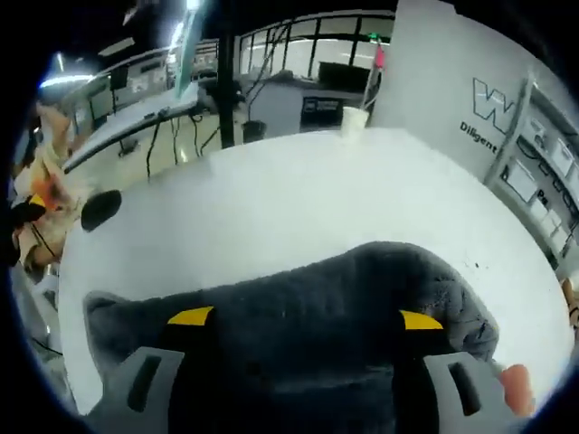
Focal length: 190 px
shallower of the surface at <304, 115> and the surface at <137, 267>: the surface at <137, 267>
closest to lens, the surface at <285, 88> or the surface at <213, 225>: the surface at <213, 225>
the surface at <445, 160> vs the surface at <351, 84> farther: the surface at <351, 84>
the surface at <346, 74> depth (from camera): 2.09 m
